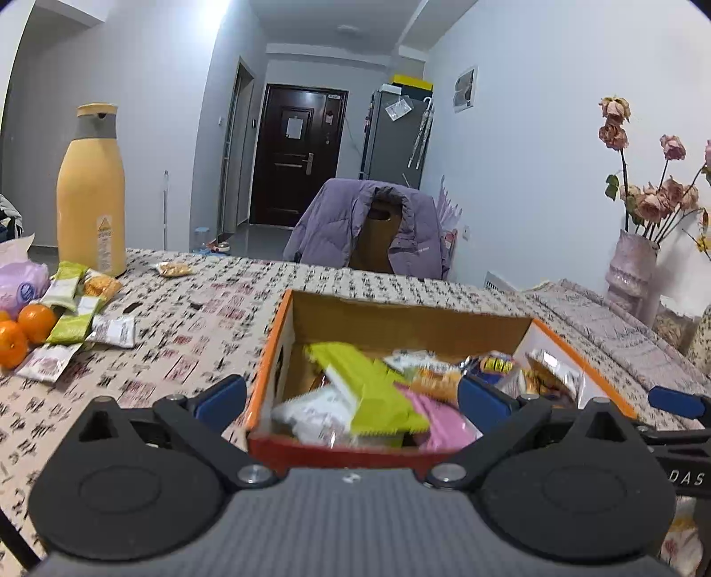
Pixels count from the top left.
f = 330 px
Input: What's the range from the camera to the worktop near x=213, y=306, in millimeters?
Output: Looks like 452 mm.
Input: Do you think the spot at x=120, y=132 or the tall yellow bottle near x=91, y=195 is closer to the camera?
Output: Pretty sure it's the tall yellow bottle near x=91, y=195.
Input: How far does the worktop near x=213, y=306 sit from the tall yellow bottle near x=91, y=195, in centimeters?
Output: Approximately 28.9 cm.
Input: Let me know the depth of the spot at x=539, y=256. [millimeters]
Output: Close to 1227 mm.
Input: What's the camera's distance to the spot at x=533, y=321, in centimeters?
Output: It's roughly 40.5 cm from the lens.
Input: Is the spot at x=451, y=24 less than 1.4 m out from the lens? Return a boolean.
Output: False
